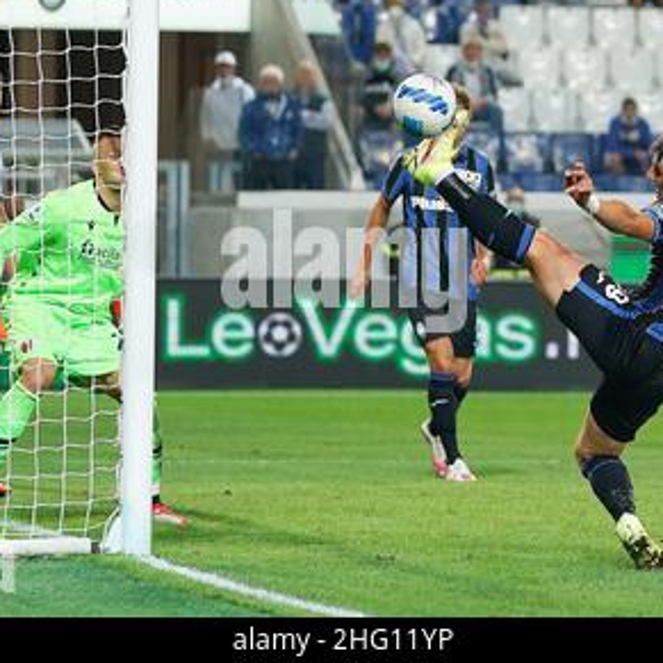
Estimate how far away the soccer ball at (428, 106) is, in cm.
1160.2
